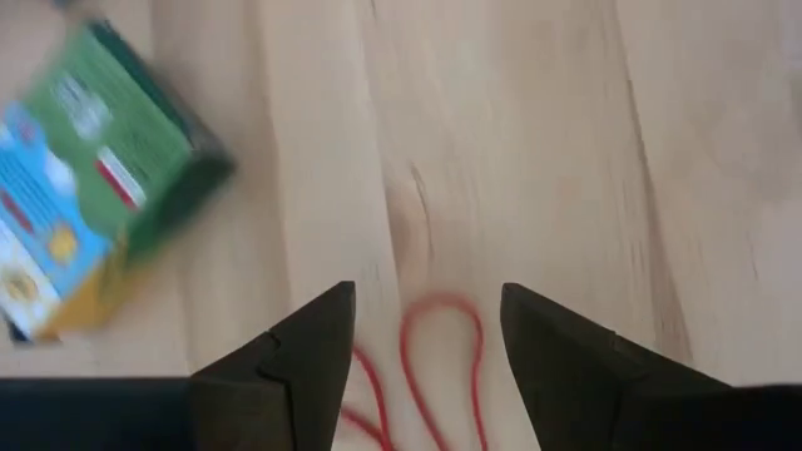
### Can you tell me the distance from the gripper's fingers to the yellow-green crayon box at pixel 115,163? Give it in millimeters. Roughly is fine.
about 124 millimeters

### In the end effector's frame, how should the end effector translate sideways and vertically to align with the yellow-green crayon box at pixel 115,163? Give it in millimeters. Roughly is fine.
left 111 millimeters / up 26 millimeters

